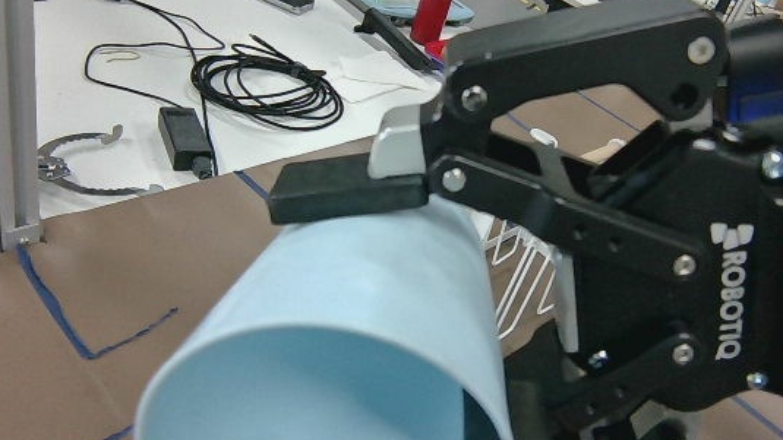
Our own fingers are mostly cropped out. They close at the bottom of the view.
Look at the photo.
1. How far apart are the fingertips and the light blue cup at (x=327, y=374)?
Approx. 51 millimetres
